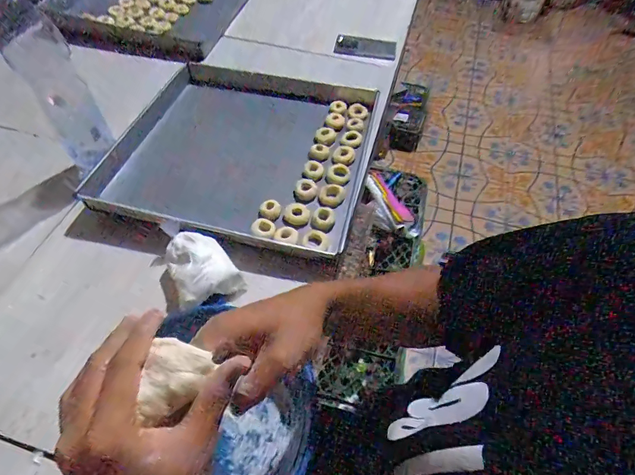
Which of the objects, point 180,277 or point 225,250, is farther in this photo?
point 225,250

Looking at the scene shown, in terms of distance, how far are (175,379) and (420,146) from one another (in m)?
2.31

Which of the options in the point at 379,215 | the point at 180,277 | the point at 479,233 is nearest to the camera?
the point at 180,277

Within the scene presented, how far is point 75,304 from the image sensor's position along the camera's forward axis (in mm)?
632

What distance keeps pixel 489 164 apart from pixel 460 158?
0.582 feet

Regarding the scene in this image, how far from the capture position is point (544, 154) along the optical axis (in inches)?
95.37

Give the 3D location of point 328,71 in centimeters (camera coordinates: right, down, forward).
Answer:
(3.2, -48.9, 112.0)

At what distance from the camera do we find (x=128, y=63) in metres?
1.04

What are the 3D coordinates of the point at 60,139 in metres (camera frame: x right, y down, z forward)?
(-0.467, -0.179, 0.692)

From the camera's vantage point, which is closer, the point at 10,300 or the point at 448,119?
the point at 10,300

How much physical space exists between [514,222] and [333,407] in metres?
1.99

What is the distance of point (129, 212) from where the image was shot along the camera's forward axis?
0.65 metres

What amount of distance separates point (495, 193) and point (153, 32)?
1.84 meters

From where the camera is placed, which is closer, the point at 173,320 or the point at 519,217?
the point at 173,320

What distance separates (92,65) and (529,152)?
241.6 centimetres

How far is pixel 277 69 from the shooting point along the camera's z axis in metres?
1.27

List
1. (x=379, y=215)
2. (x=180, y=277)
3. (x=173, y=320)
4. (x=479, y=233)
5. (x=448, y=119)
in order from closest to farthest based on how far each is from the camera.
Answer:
1. (x=173, y=320)
2. (x=180, y=277)
3. (x=379, y=215)
4. (x=479, y=233)
5. (x=448, y=119)

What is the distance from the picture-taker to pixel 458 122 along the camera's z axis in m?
2.48

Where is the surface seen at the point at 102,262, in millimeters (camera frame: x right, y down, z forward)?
(-374, 43, 663)

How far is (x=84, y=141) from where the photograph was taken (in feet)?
2.32

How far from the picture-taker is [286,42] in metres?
1.14

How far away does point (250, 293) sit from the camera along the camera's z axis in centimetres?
61.6

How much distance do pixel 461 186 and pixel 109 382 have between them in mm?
2178
